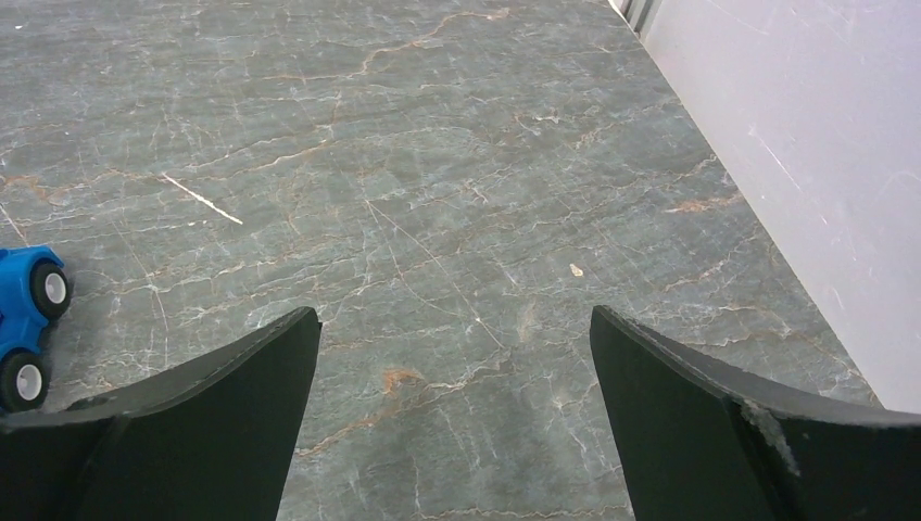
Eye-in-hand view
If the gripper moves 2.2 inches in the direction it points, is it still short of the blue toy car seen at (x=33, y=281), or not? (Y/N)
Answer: N.
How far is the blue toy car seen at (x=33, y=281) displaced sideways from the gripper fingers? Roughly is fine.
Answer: I'd say 19 centimetres left.
